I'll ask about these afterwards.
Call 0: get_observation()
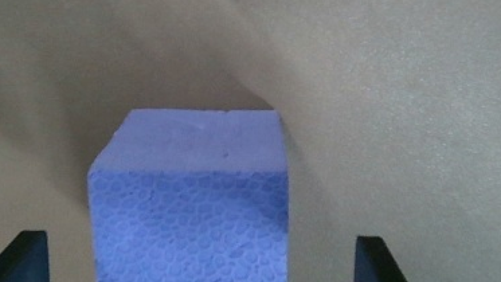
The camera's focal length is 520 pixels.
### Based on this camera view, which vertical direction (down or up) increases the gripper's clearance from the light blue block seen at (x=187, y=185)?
down

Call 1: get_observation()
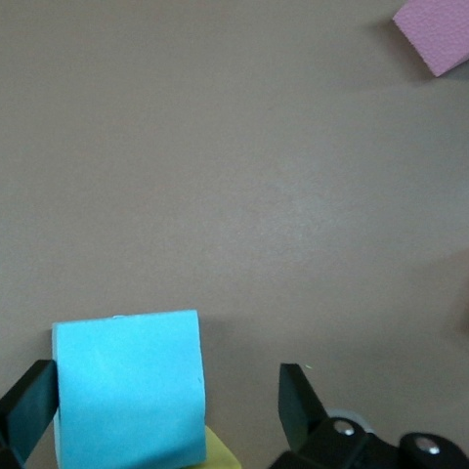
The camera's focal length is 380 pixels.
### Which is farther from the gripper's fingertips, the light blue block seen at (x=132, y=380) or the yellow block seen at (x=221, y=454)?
the yellow block

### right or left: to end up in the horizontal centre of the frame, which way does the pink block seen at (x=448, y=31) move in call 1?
left

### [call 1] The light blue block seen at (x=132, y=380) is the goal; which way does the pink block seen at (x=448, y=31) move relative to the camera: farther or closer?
closer

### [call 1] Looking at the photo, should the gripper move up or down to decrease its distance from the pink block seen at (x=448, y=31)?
up

